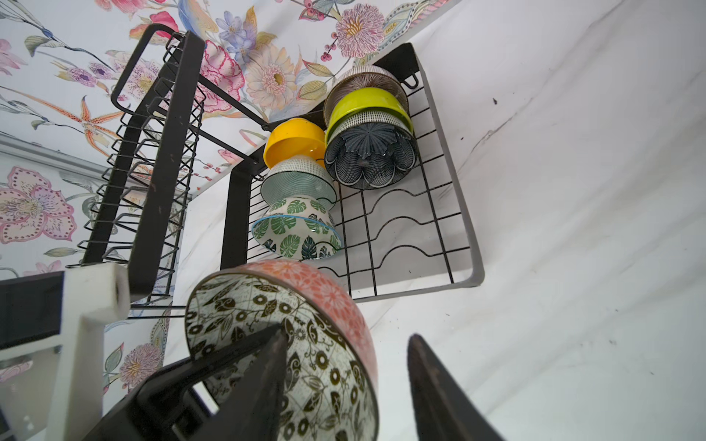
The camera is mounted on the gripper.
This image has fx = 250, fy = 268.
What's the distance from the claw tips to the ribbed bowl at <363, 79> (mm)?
roughly 283 mm
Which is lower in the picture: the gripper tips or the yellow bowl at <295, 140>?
the gripper tips
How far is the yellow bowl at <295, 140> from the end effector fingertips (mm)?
roughly 307 mm
